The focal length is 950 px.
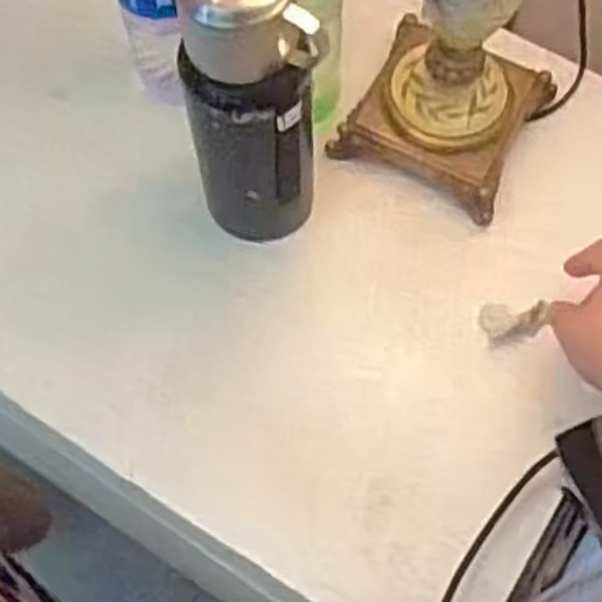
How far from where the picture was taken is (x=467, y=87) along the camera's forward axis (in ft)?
2.113

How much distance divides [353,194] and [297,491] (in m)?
0.217

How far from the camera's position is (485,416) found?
0.619 meters

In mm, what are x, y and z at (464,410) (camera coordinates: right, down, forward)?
(107, 72, 620)

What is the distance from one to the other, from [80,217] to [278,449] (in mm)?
264

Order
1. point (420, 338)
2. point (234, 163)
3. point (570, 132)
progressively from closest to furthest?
point (234, 163), point (420, 338), point (570, 132)

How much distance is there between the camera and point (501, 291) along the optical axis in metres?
0.650

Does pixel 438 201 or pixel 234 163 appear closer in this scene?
pixel 234 163

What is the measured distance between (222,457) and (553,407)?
0.219 meters

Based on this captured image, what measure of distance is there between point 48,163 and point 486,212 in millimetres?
341

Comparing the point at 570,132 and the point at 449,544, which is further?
the point at 570,132

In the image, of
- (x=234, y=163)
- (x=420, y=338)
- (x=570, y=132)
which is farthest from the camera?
(x=570, y=132)

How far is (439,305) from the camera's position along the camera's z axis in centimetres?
64.7

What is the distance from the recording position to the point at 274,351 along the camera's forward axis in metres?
0.630

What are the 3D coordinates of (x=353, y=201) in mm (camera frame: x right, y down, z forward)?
(37, -71, 678)

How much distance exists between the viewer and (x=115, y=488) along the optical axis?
623 millimetres

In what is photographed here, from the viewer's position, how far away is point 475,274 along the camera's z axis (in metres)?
0.657

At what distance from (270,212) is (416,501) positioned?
20.3cm

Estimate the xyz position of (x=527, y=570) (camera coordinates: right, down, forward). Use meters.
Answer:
(0.137, 0.162, 0.569)

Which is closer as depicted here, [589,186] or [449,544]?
[449,544]

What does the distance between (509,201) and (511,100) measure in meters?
0.071

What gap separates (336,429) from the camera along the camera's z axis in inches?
23.97

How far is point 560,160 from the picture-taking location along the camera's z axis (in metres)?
0.696
